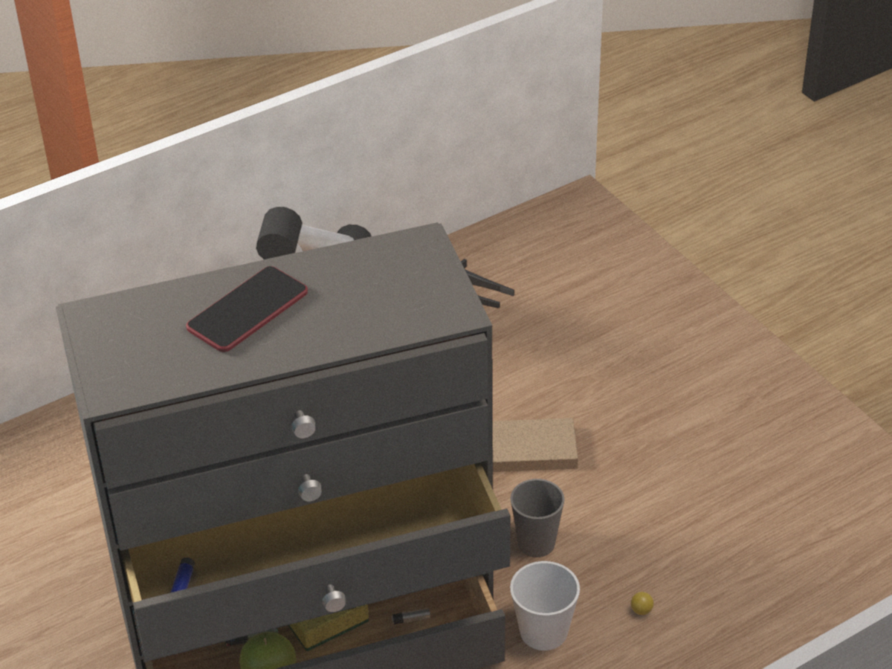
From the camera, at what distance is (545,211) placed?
123.72 inches

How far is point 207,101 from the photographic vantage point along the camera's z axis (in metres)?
4.913

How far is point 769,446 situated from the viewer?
2731 millimetres

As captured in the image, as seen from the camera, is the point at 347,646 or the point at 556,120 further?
the point at 556,120

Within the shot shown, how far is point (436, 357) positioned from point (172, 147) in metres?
0.725

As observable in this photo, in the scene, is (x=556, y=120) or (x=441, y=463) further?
(x=556, y=120)

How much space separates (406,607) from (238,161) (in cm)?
71.6

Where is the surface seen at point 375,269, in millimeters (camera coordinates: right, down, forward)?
(-84, -77, 2219)

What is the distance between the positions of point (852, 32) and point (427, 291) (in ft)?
9.458

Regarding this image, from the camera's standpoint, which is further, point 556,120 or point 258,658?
point 556,120

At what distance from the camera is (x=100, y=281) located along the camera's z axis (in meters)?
2.744

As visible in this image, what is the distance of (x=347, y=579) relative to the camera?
220.7cm

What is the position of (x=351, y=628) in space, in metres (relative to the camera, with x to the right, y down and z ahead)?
(-0.126, 0.391, 2.480)

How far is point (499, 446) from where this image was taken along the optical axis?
8.892 feet

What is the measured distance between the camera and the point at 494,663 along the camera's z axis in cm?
243.9

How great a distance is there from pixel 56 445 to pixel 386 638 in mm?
623

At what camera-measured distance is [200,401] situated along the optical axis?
2073 millimetres
